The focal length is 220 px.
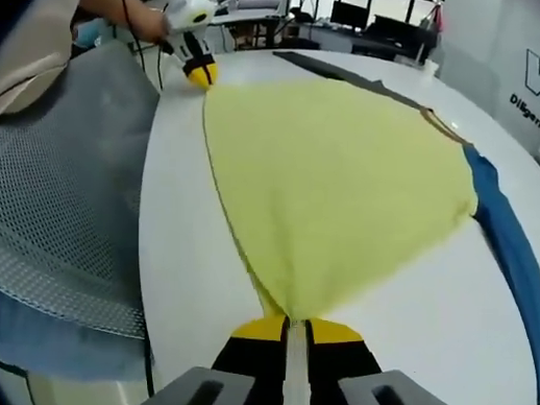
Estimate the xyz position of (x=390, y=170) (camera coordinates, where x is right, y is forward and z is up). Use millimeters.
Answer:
(130, 214, 37)

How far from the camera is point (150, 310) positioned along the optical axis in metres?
0.122

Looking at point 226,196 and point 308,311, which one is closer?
point 308,311

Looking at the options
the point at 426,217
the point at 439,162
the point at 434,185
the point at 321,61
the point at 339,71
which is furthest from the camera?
the point at 321,61

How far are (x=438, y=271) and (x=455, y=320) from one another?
46mm

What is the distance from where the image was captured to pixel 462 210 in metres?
0.179

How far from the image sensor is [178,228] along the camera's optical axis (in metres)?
0.166

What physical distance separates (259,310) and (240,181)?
0.375 feet

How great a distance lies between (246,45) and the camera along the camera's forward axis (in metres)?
3.663

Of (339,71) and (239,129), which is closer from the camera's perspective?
(239,129)

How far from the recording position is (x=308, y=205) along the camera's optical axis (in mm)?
181

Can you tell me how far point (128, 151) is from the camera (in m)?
0.223

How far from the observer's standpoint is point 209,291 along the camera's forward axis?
13.4 cm

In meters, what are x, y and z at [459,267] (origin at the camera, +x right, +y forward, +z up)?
(0.168, 0.137, -0.056)

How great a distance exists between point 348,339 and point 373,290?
0.068m

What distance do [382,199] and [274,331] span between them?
0.506ft

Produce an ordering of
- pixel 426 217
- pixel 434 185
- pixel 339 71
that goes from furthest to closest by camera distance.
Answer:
pixel 339 71 > pixel 434 185 > pixel 426 217

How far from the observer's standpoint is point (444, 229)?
16.4 centimetres

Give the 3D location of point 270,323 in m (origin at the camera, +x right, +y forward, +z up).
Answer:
(-0.001, 0.095, -0.058)

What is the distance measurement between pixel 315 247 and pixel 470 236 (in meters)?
0.177

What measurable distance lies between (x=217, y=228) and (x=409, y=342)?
0.164 meters

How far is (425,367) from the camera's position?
89 millimetres
